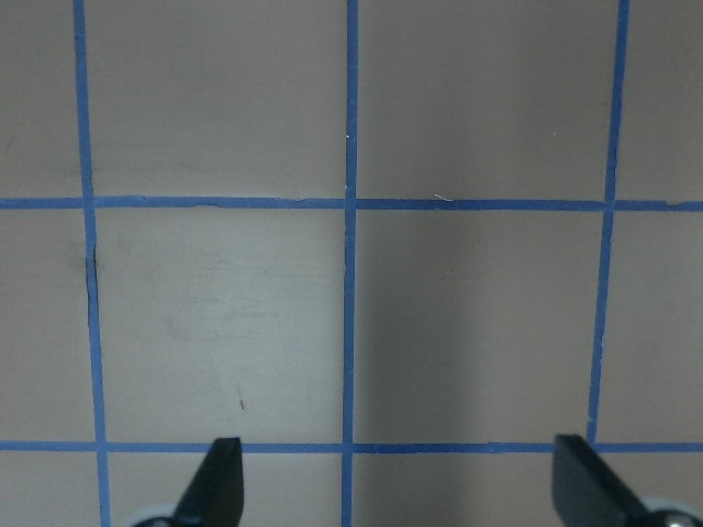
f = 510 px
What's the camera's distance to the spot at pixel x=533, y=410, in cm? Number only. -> 49.6
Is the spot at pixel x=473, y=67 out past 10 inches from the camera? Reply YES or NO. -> YES.
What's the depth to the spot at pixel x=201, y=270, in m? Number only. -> 0.475
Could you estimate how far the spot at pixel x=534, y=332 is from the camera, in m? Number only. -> 0.486
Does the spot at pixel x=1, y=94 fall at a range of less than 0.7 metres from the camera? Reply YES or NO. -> YES.
